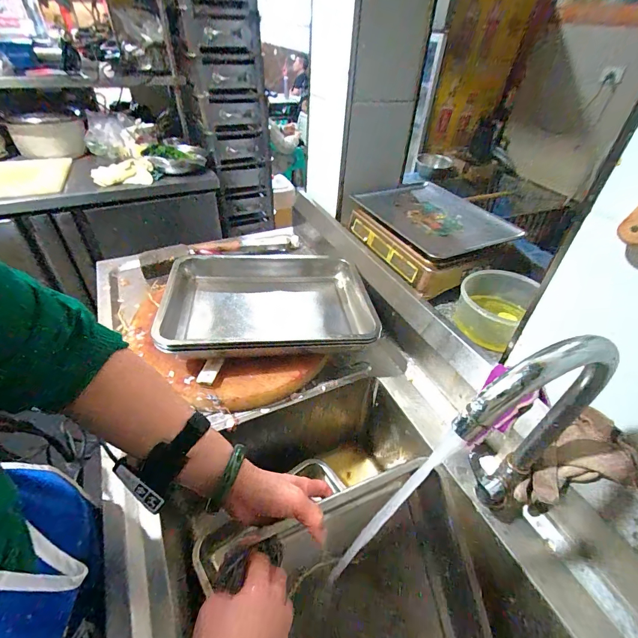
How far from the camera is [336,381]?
2.165 feet

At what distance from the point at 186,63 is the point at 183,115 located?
0.191 meters

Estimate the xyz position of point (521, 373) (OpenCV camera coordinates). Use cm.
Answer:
(15.7, 4.2, 27.3)

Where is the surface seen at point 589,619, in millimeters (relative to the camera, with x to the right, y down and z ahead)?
(330, 366, 429)

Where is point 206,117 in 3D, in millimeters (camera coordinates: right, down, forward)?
(-471, -843, 1473)

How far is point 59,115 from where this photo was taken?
1.502 m

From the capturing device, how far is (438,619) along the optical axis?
0.500 metres

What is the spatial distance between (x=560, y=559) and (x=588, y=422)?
0.619ft

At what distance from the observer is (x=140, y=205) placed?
1385 millimetres

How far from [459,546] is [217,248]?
84.5 centimetres

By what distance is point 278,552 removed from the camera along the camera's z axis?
0.389m

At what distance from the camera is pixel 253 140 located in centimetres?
150.0

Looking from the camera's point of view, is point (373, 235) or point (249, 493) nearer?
point (249, 493)

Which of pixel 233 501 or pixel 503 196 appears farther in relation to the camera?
pixel 503 196

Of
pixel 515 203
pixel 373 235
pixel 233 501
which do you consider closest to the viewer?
pixel 233 501

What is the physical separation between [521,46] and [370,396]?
7.787 ft

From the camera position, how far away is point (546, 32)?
1.970 meters

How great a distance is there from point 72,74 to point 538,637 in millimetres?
2096

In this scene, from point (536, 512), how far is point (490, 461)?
0.273ft

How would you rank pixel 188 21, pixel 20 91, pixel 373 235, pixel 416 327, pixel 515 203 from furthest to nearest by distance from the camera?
pixel 515 203 → pixel 20 91 → pixel 188 21 → pixel 373 235 → pixel 416 327

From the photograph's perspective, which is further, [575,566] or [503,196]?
[503,196]

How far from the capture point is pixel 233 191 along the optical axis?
1.539 metres

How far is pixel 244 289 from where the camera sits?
77.7cm
